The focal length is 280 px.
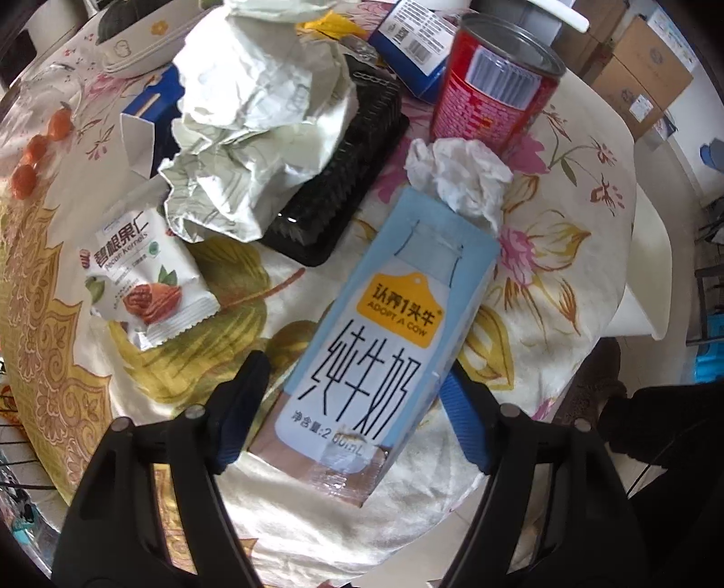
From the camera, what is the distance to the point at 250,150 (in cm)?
7.5

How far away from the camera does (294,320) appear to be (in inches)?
4.92

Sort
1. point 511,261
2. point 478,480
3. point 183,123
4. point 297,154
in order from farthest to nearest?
1. point 511,261
2. point 478,480
3. point 297,154
4. point 183,123

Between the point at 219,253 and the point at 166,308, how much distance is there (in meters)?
0.039

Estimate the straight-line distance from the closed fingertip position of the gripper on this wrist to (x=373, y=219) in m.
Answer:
0.070

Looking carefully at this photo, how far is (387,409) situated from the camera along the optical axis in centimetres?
8.3

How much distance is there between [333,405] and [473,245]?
0.245 ft

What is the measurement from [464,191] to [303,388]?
91 millimetres

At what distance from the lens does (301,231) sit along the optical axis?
0.111 m

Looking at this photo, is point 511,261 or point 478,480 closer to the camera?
point 478,480

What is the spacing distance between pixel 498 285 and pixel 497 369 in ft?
0.145

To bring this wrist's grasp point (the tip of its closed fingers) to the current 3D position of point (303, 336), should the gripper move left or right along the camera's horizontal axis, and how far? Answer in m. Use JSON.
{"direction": "left", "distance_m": 0.021}

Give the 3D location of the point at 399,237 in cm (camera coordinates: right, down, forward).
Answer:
(1.7, -1.7, 9.6)

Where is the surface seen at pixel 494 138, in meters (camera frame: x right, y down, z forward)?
(0.068, -0.069, 0.105)

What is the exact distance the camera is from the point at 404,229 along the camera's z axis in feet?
0.318

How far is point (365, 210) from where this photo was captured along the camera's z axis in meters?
0.141

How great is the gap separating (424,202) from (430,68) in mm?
111

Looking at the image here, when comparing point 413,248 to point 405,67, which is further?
point 405,67

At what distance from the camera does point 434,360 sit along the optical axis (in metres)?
0.087

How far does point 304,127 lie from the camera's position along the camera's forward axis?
8.1cm

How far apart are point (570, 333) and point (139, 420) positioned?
0.828ft

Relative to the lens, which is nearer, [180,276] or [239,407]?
[239,407]

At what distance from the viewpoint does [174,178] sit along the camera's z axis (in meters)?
0.079

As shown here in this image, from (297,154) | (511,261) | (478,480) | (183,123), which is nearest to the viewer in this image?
(183,123)

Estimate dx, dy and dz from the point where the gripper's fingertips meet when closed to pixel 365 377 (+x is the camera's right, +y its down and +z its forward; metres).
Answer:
(0.005, -0.005, -0.046)

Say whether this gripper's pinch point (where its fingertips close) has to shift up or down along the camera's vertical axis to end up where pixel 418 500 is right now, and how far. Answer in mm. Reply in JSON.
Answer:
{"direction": "down", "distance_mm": 71}

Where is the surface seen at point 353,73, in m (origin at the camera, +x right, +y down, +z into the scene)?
(0.002, -0.117, 0.122)
